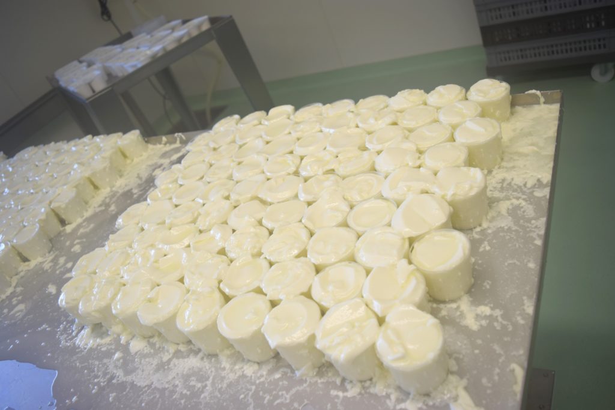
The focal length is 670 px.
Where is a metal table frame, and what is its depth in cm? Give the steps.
Position in the image: (158, 67)
Edges: (74, 114), (251, 56)
Size in pixels = sqrt((251 - 74)^2 + (114 - 56)^2) = 186 px
Physical size: about 85.4 cm
Distance = focal length * physical size / size in pixels = 670 * 85.4 / 186 = 307.6 cm
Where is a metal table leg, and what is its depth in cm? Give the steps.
Position in the image: (242, 65)
Edges: (222, 24), (265, 109)
Size in pixels = sqrt((265 - 222)^2 + (109 - 24)^2) = 95 px
Physical size: about 44.8 cm
Distance = focal length * physical size / size in pixels = 670 * 44.8 / 95 = 316.0 cm
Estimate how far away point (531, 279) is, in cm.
158.4
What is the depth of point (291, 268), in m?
1.695
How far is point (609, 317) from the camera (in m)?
1.973
